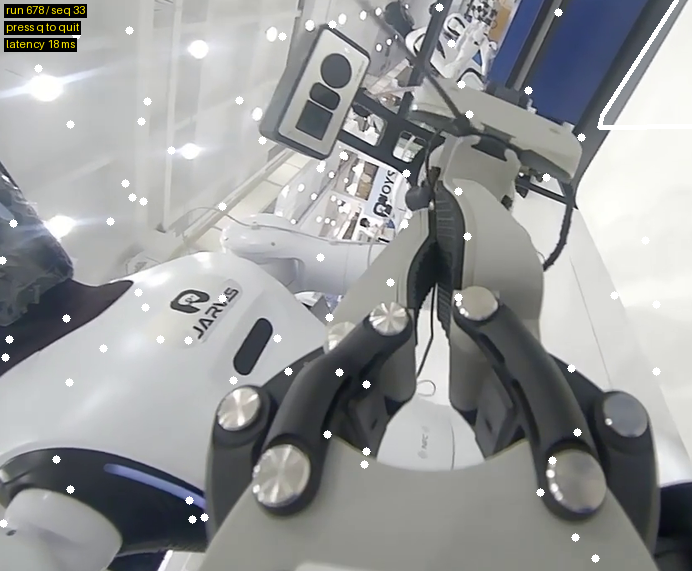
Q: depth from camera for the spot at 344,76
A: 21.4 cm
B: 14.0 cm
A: A
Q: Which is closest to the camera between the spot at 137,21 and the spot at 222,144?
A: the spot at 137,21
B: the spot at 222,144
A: A
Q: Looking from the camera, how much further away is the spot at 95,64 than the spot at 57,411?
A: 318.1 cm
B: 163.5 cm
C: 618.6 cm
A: A
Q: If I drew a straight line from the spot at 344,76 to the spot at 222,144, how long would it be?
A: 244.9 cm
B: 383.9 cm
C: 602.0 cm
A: C
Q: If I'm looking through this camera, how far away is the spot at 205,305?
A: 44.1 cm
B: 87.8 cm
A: A
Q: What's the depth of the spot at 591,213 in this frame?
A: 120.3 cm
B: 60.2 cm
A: B
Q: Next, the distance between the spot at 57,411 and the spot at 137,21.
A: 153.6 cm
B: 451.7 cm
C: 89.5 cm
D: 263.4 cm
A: B
